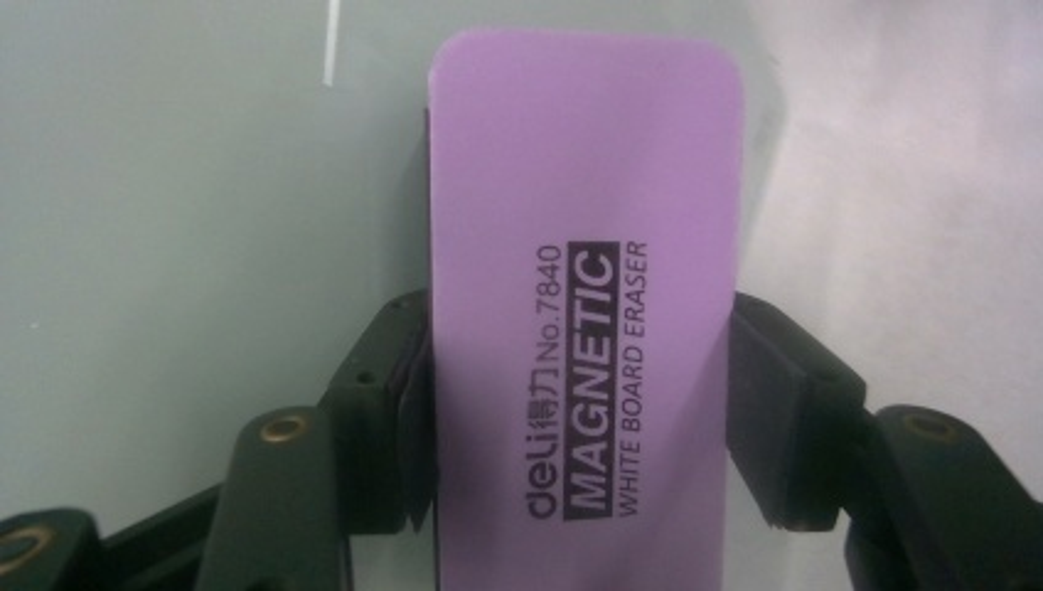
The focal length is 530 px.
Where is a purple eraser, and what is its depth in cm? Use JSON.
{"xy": [589, 121], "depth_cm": 7.5}
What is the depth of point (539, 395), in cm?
7.5
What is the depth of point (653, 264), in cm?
7.7
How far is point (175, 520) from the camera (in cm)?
6.1
